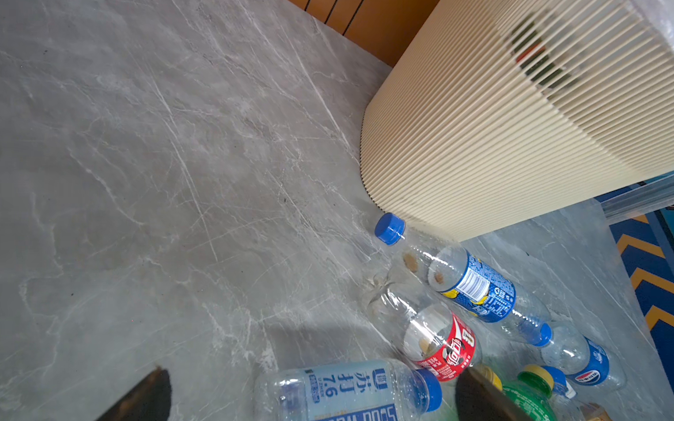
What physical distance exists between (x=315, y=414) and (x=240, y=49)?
14.94 inches

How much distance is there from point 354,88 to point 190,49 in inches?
9.13

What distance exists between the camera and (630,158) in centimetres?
25.1

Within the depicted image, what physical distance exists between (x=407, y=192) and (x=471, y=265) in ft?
0.33

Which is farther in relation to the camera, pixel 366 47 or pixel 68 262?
pixel 366 47

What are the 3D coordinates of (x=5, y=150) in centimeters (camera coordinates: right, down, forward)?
(-25.2, -4.3, 20.7)

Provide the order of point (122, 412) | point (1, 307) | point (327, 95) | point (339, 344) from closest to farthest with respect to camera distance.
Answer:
point (122, 412) → point (1, 307) → point (339, 344) → point (327, 95)

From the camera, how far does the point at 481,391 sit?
0.09 m

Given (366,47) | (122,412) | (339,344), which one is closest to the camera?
(122,412)

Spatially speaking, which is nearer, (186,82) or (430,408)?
(430,408)

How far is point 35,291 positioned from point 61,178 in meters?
0.08

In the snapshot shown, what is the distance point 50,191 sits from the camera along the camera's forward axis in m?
0.21

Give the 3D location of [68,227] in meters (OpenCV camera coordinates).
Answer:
(-0.203, 0.012, 0.209)

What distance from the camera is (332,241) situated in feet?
1.07

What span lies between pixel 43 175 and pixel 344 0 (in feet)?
1.49

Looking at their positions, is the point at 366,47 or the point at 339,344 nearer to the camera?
the point at 339,344

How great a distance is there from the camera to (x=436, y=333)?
0.28 metres

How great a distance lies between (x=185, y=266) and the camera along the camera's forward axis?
241 millimetres

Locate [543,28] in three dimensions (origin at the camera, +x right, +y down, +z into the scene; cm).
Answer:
(13.5, -11.3, 21.1)

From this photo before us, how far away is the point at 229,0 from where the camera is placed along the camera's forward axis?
39.8 centimetres

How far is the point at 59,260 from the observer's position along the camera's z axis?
199mm

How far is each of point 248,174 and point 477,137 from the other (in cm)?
21.9

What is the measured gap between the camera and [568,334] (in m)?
0.39
